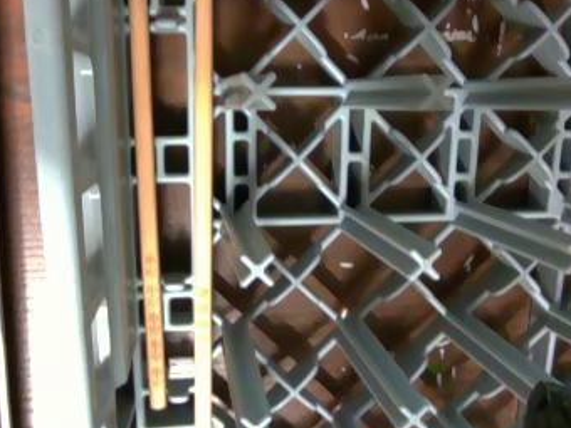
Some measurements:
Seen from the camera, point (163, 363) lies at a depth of 23.7 cm.
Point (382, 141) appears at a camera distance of 24.4 cm.
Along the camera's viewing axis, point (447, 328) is 26.2 cm out.
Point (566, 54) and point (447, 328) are 13.0 cm apart.
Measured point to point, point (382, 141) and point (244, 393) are 12.3 cm apart.
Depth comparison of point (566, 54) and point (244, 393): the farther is point (566, 54).
